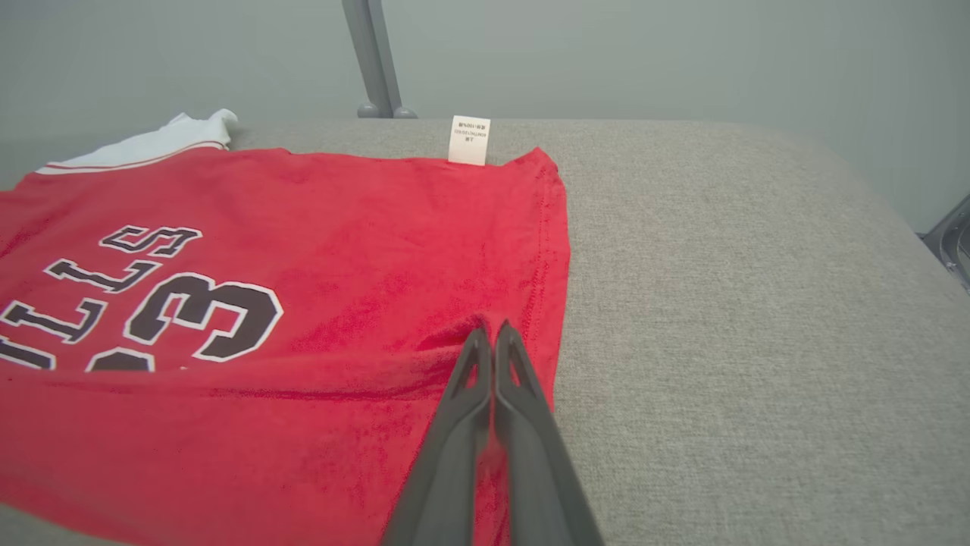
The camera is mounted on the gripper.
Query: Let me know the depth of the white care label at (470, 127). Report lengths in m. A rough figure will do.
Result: 0.24
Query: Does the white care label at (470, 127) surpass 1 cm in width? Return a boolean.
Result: True
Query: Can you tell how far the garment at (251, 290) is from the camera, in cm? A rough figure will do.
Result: 19
